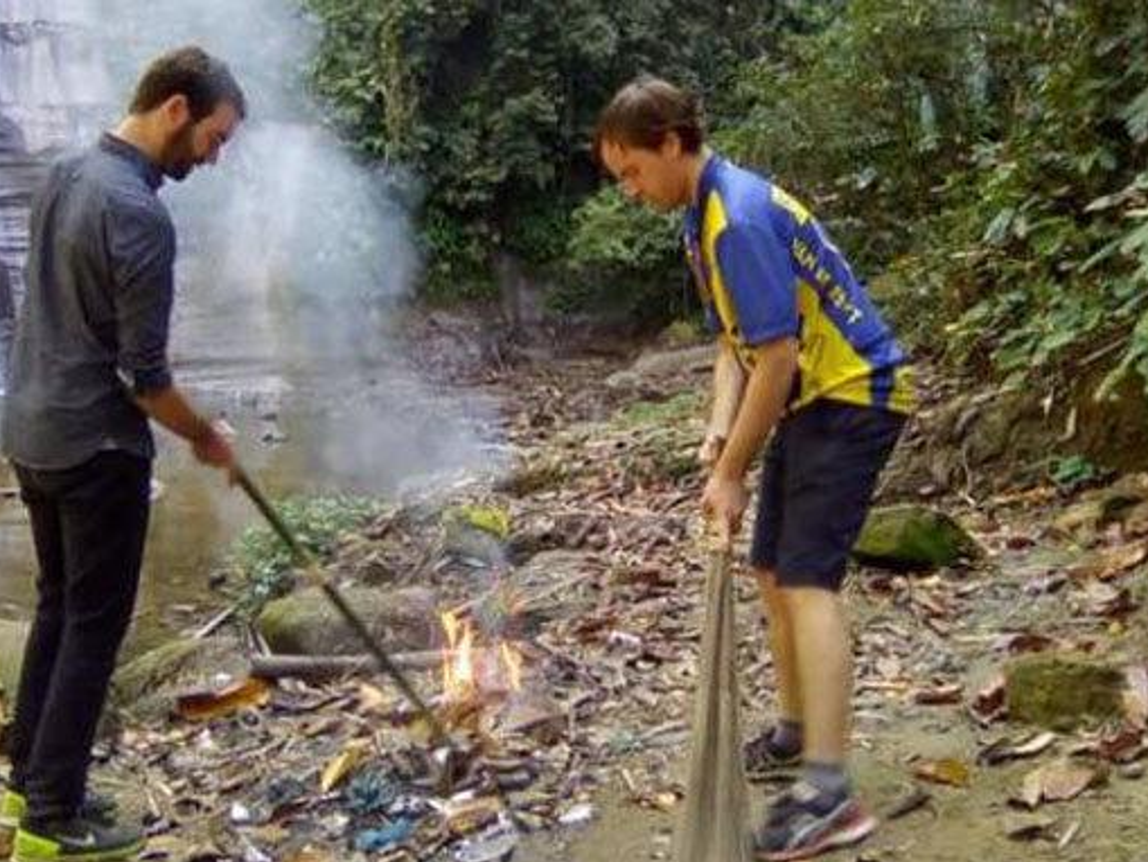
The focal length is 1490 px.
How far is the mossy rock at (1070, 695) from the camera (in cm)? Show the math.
Edges: (1002, 686), (1123, 686)
True span ≈ 30.5 cm
Span in the image = 1123 - 1002 = 121 px
Distance = focal length × true span / span in the image = 1490 × 30.5 / 121 = 375.6 cm
